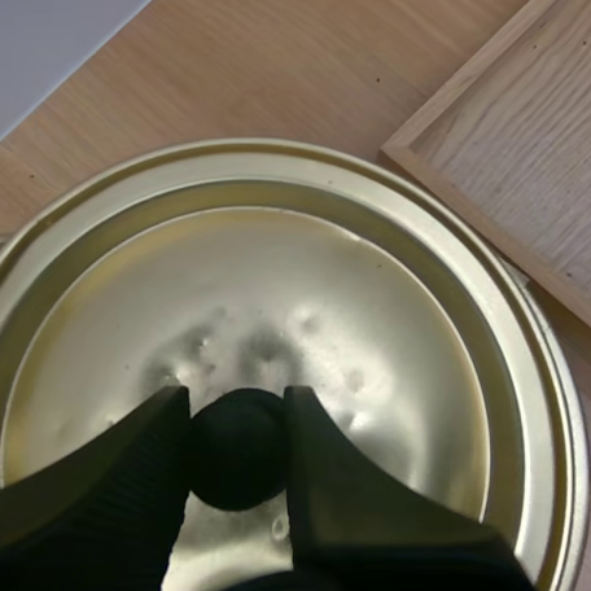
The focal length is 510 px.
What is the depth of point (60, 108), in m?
0.25
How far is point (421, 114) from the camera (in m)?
0.20
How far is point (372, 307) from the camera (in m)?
0.15
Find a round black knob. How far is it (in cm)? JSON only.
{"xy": [239, 459], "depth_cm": 11.7}
